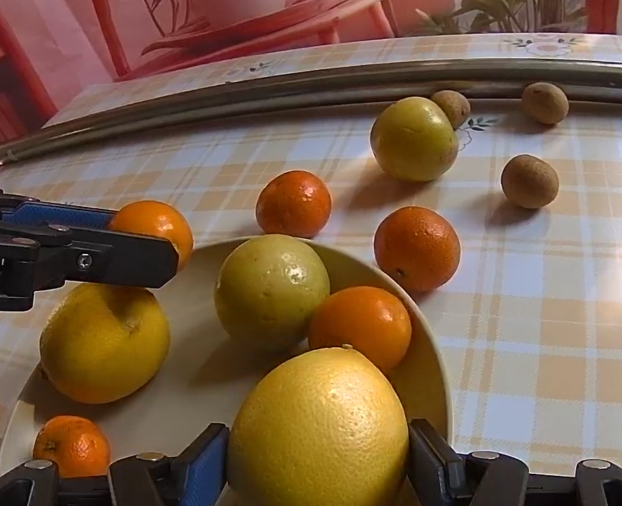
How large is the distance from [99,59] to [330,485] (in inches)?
28.48

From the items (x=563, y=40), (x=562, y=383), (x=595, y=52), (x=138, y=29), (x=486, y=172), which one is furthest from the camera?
(x=138, y=29)

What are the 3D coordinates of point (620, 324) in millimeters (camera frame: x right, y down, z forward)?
(128, 26, 181)

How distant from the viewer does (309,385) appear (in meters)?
0.119

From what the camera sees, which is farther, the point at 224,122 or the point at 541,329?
the point at 224,122

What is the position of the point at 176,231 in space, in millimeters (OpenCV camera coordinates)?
(-53, -9, 197)

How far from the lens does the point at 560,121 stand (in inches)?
11.04

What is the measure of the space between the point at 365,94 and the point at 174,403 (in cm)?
24.1

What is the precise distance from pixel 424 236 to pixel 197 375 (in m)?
0.115

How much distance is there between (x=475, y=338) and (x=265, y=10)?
627 mm

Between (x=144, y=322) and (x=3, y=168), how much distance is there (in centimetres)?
46.1

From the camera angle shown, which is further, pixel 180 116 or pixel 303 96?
pixel 180 116

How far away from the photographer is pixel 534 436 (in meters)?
0.162

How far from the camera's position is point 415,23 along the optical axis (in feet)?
2.506

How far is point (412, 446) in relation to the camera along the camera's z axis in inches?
4.68

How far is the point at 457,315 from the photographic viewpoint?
0.210 metres

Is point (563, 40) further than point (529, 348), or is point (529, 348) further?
point (563, 40)

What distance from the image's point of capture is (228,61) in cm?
51.9

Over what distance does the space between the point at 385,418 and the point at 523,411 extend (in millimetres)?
83

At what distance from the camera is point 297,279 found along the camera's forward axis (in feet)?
0.637

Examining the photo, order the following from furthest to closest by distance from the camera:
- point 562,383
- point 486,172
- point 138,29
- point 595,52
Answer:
point 138,29 > point 595,52 > point 486,172 > point 562,383

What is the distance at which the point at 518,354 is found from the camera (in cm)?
18.8

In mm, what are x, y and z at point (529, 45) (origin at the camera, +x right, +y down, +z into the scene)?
(182, -181, 380)
